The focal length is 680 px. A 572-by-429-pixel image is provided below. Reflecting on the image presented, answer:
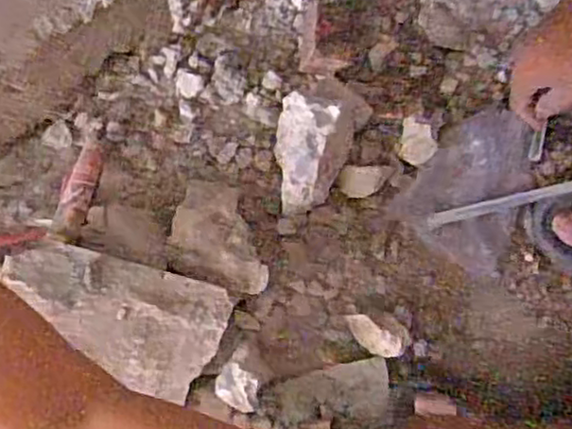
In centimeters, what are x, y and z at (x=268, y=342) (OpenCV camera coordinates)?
(-1.6, 11.6, 61.2)

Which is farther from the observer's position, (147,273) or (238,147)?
(238,147)

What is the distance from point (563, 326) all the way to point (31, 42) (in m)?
0.53

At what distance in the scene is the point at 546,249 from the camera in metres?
0.66

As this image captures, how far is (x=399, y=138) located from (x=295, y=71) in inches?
4.94

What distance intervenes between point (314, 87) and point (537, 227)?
25.7 cm

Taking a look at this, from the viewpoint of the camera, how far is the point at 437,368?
62.8 centimetres

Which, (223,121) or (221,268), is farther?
(223,121)

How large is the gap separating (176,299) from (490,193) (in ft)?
1.05

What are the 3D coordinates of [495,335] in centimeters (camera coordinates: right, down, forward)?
(19.6, 11.4, 64.2)

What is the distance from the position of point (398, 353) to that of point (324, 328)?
7.0 cm

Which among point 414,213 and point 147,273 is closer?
point 147,273

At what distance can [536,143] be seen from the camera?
67.7cm

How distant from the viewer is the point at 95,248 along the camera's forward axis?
1.905 ft

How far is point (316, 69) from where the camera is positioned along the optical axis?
0.69 meters

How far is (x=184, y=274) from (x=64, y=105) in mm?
211

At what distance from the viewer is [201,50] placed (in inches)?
26.76

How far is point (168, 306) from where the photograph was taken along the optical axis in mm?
566

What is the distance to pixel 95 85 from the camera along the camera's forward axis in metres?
0.66

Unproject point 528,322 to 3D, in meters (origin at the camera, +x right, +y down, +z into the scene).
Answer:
(0.227, 0.101, 0.645)

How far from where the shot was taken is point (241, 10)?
2.304ft
